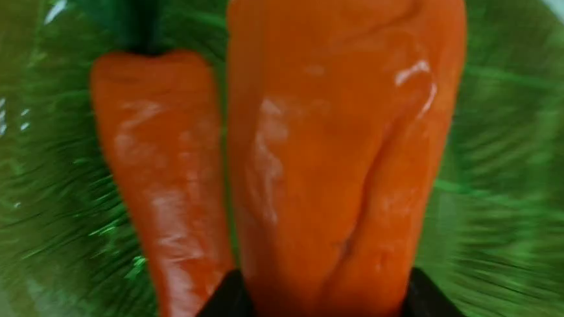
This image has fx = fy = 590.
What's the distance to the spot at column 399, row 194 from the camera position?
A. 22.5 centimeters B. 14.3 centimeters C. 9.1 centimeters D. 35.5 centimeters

C.

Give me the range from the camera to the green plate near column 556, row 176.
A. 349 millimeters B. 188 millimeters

B.

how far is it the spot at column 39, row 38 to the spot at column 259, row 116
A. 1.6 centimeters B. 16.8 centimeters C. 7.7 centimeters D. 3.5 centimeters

B.

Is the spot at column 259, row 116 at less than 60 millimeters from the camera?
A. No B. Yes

A.

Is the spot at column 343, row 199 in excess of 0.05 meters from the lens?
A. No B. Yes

B.

